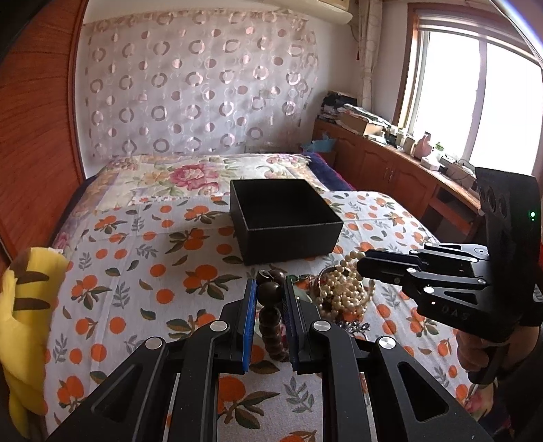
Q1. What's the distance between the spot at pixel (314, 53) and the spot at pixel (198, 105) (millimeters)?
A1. Around 1285 mm, point to point.

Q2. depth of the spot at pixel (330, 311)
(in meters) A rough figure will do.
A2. It's about 0.21 m away.

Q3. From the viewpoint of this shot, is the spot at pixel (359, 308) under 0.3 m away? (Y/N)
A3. Y.

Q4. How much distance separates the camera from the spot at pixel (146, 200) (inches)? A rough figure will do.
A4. The camera is 32 in from the spot at pixel (146, 200).

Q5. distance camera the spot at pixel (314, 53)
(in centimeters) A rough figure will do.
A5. It's roughly 166 cm from the lens.

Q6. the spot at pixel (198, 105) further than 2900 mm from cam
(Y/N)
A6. N.

